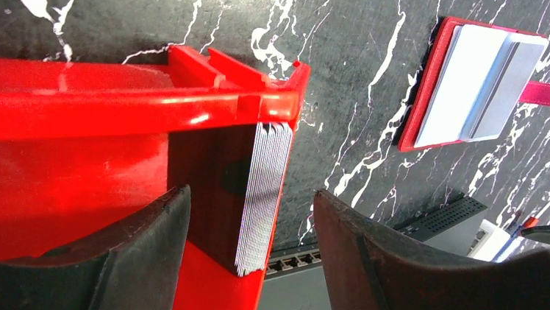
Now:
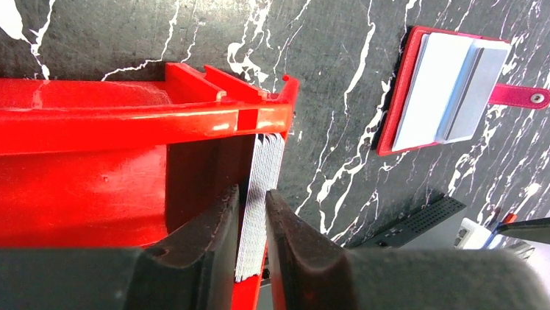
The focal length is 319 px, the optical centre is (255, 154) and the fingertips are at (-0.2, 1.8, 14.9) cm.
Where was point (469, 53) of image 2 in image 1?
[503, 47]
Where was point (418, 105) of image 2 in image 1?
[444, 101]
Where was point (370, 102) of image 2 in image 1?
[395, 96]
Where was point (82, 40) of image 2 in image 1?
[105, 21]
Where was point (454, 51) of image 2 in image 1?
[486, 45]
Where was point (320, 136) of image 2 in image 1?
[341, 129]
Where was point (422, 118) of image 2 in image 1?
[448, 115]
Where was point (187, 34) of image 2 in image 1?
[211, 18]
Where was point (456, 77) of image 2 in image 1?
[487, 73]
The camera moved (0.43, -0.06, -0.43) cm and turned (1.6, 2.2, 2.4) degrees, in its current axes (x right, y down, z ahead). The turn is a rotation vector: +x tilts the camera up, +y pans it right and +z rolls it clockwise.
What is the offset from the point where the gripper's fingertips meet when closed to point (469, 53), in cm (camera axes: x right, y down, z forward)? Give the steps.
In image 1: (503, 47)
Lens distortion: small
Corrected for the turn = (503, 47) rotated by (-1.6, -2.2, -2.4) degrees = (477, 50)
Shift in x = 477 − 469 = 8 px, too small to triangulate
Depth ≈ 26.8 cm
Right of the camera ≈ 18.3 cm
Down from the camera ≈ -8.6 cm
From the fingertips = (right, down, depth) − fingertips = (18.3, -8.6, 26.8) − (-0.2, 1.8, 14.9) = (18.5, -10.4, 11.9) cm
Between the fingers? no
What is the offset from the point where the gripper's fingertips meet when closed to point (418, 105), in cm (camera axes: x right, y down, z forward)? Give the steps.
In image 1: (444, 101)
Lens distortion: small
Corrected for the turn = (444, 101) rotated by (-1.6, -2.2, -2.4) degrees = (425, 104)
Shift in x = 425 − 418 = 7 px, too small to triangulate
Depth ≈ 26.3 cm
Right of the camera = (x − centre x) × depth / focal length = (418 − 255) × 26.3 / 319 = 13.4 cm
Down from the camera = (y − centre y) × depth / focal length = (105 − 154) × 26.3 / 319 = -4.0 cm
From the fingertips = (right, down, depth) − fingertips = (13.4, -4.0, 26.3) − (-0.2, 1.8, 14.9) = (13.6, -5.8, 11.4) cm
Between the fingers? no
